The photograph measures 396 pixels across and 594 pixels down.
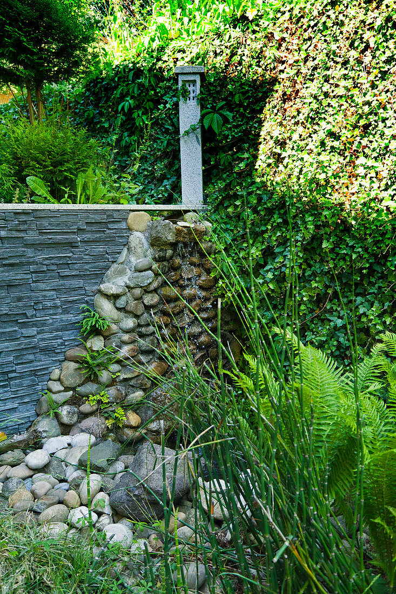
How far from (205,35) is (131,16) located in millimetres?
2001

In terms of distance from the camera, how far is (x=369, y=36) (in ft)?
8.14

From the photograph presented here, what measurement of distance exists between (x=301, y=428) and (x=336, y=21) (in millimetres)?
2915

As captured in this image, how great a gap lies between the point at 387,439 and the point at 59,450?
1878 mm

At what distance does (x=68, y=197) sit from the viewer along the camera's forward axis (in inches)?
114

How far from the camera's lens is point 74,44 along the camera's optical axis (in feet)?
10.0

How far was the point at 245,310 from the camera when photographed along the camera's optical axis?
89 cm

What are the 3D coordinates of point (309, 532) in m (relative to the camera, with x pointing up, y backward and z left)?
(-0.50, -0.80, -0.24)

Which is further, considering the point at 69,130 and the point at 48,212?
the point at 69,130

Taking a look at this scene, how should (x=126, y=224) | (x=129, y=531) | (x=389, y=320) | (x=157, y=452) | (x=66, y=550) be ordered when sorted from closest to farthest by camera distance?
1. (x=66, y=550)
2. (x=129, y=531)
3. (x=157, y=452)
4. (x=389, y=320)
5. (x=126, y=224)

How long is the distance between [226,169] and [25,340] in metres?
2.22

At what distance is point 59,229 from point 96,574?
6.36 feet

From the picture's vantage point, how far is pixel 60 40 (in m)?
2.96

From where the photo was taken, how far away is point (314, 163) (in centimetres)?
275

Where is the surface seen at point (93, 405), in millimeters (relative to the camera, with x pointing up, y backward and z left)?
(-712, -2488, 689)

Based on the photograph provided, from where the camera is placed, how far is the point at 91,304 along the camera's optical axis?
2.74m

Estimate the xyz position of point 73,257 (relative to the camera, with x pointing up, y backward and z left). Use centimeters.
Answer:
(27, -262, 86)

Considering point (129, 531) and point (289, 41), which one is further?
point (289, 41)

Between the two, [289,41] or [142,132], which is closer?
[289,41]

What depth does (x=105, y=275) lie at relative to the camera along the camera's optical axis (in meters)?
2.81

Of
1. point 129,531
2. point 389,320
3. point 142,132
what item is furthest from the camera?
point 142,132

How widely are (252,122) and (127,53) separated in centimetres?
205

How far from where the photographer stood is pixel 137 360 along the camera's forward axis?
282 cm
